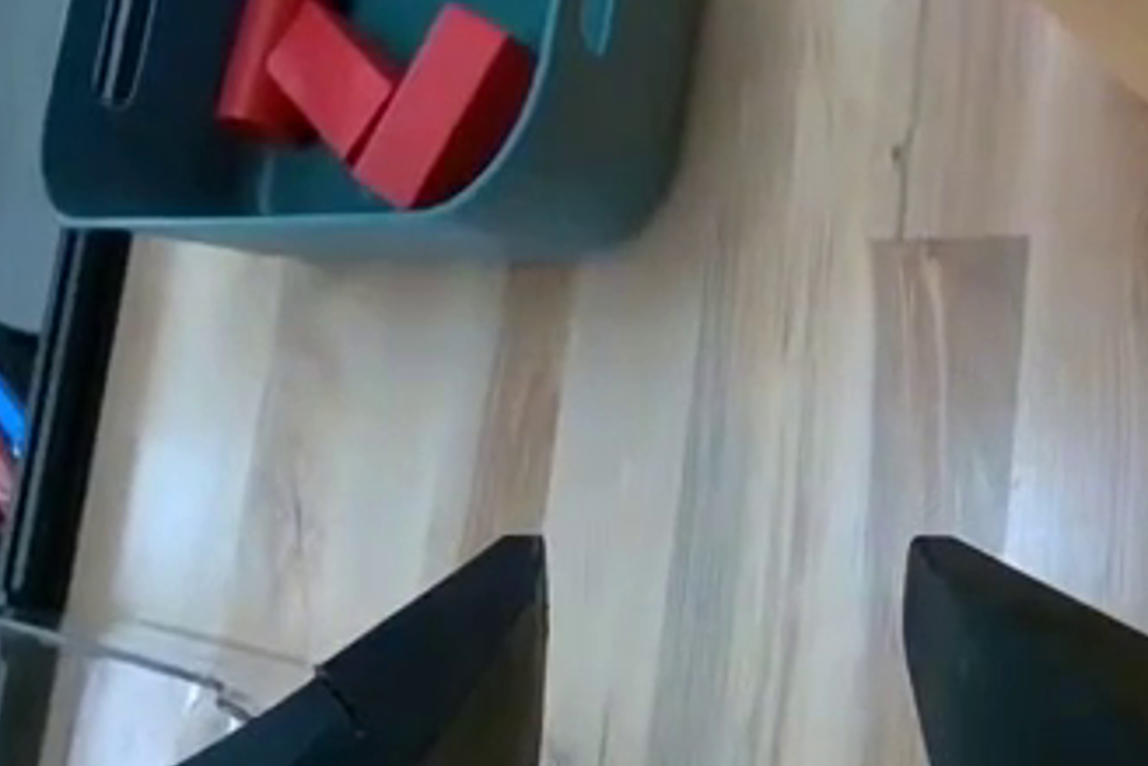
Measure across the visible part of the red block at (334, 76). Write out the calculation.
Real size ≈ 3.2 cm
Edge pixels: (299, 109), (368, 45)
Apparent size = √((368 − 299)² + (109 − 45)²) = 94 px
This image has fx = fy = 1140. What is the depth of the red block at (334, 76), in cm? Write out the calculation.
Distance = focal length × real size ÷ apparent size = 1140 × 3.2 ÷ 94 = 38.8 cm
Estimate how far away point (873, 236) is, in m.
0.292
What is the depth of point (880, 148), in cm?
29.5
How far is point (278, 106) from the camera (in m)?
0.394
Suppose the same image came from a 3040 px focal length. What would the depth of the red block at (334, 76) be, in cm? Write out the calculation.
Distance = focal length × real size ÷ apparent size = 3040 × 3.2 ÷ 94 = 103.5 cm
